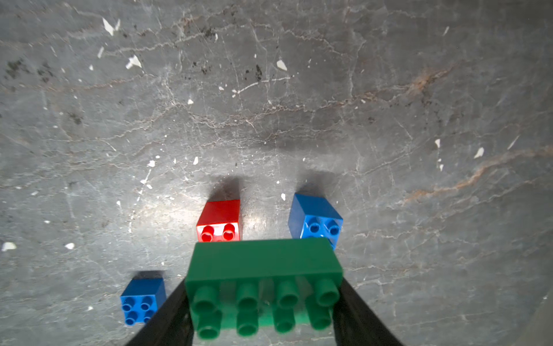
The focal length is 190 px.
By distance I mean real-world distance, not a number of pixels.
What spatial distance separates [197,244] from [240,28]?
0.14 m

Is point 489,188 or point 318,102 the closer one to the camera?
point 318,102

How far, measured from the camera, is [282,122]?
0.545ft

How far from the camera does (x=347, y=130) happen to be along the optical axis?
173 millimetres

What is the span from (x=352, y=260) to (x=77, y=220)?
27.5 centimetres

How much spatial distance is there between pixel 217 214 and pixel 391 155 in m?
0.17

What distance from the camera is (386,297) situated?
234mm

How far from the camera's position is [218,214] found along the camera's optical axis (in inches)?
6.26

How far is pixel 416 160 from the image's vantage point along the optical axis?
186 mm

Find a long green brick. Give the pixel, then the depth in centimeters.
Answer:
[263, 261], 7.8 centimeters

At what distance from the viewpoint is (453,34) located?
0.515ft

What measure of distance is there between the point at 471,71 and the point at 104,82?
0.987 ft

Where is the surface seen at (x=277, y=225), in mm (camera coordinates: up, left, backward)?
(-48, -11, -194)

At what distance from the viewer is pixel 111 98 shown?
151mm

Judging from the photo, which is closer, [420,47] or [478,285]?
[420,47]

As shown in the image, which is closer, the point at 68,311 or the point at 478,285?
the point at 68,311

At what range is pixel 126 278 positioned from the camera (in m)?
0.20

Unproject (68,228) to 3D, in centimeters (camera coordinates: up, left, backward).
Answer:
(-4.7, 18.1, -17.8)
